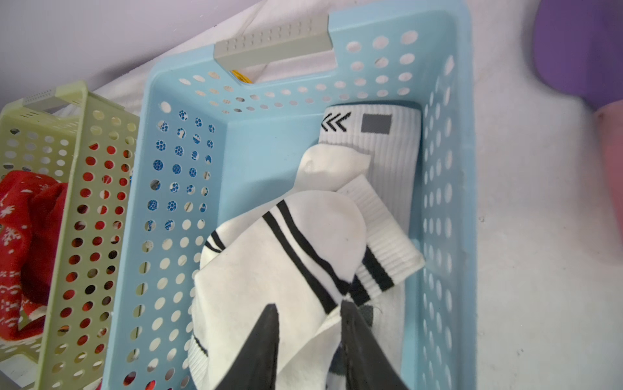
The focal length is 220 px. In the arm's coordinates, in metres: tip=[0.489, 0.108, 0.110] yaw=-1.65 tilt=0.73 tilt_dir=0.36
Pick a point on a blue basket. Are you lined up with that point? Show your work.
Blue basket: at (188, 84)
Spot straight below the gripper: (329, 296)
Offset right in the image: about -0.111 m
Offset up in the image: about 0.142 m
Image right, in the arm's axes = (cos(yaw), sin(yaw)) = (cos(-1.65), sin(-1.65)) = (-0.079, -0.997)
Image up, in the arm's axes = (-sin(yaw), cos(yaw)) = (0.997, -0.079)
Move = offset right * image right + offset up * image up = -0.111 * (-0.079, -0.997) + 0.142 * (0.997, -0.079) = (0.150, 0.099) m
New position = tip + move = (0.489, 0.108) + (0.150, 0.099) = (0.639, 0.207) m
Distance to move = sqrt(0.150^2 + 0.099^2) = 0.180 m
Lined up (within 0.02 m)? 0.180 >= 0.02, so no
